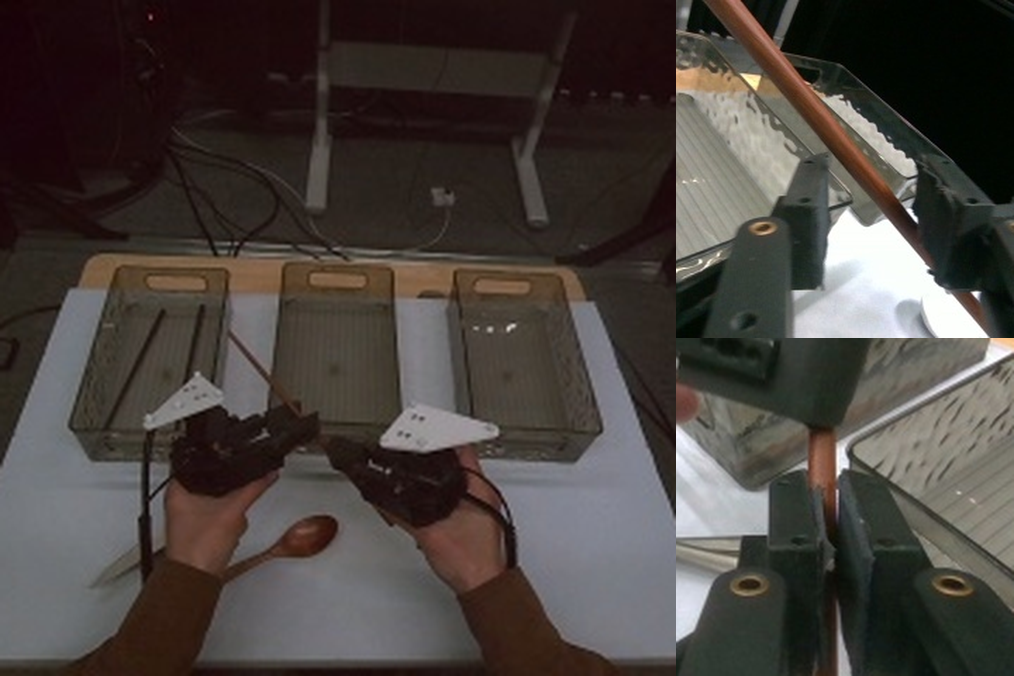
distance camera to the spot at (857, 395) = 323 millimetres.
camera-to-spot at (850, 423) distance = 340 millimetres.
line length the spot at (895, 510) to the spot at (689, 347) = 56 millimetres.
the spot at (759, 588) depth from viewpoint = 70 millimetres.
